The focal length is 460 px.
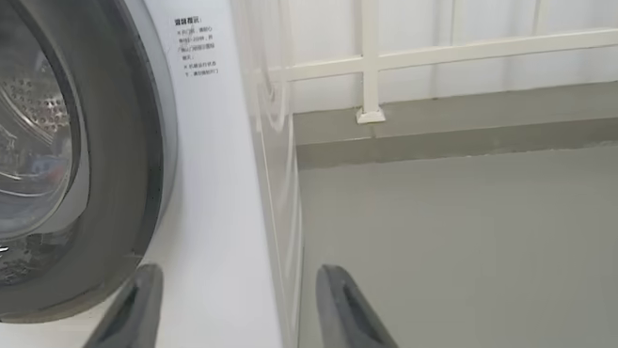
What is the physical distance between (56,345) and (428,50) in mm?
993

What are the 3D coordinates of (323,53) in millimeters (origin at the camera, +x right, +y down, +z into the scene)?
(31, -292, 1163)

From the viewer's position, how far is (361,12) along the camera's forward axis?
109.4 cm

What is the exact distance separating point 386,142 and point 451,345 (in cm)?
60.4

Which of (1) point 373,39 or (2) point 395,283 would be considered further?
(1) point 373,39

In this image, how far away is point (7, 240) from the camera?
0.428m

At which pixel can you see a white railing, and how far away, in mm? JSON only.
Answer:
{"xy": [476, 50], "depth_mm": 1157}

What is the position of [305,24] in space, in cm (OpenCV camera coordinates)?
(-1.2, -35.2, 113.0)

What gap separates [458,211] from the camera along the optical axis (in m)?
0.996

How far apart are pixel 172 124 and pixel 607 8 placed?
3.733ft

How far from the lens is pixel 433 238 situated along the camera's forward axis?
91.2 centimetres

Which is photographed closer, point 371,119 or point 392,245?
point 392,245

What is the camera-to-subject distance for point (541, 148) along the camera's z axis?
3.984 feet

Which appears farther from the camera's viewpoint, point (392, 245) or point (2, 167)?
point (392, 245)

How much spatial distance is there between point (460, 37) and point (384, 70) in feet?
0.604

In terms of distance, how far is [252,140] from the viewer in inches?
15.61

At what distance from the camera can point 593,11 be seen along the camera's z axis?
3.783ft

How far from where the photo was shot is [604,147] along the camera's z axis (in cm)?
120.5
